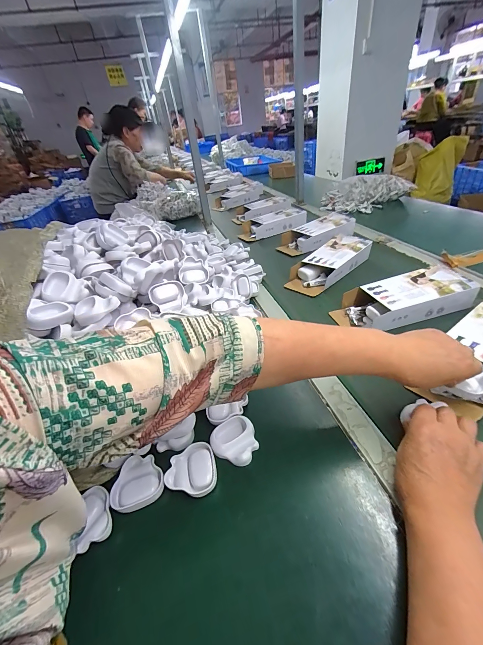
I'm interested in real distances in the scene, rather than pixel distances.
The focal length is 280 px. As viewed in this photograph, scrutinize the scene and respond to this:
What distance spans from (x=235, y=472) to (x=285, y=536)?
87 mm

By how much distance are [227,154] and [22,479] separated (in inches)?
110.81

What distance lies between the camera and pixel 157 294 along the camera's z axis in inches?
19.67

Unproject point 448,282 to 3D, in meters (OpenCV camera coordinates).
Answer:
(0.389, -0.076, 0.520)

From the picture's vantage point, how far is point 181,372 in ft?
0.843

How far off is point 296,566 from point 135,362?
0.840ft

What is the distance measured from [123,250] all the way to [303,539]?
1.760 ft

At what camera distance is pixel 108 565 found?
0.294 metres

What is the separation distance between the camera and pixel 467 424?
302 mm

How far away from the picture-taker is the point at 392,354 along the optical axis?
0.305 metres

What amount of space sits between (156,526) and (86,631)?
9.3 cm

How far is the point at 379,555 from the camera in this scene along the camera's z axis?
26.7 centimetres

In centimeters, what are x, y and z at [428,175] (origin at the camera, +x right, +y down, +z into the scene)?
(148.3, -116.5, 219.2)

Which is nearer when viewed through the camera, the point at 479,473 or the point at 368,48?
the point at 479,473

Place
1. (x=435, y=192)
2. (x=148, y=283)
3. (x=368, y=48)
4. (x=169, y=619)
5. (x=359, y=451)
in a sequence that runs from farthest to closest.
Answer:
(x=435, y=192) → (x=368, y=48) → (x=148, y=283) → (x=359, y=451) → (x=169, y=619)

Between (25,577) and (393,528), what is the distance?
32.4 cm

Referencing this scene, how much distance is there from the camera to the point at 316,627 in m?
0.238

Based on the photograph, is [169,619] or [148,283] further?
[148,283]

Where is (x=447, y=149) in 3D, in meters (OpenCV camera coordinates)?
(1.582, -1.323, 2.119)

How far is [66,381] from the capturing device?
0.656 ft

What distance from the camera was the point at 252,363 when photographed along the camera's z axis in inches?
11.33

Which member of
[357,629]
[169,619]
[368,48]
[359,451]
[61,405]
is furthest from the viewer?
[368,48]
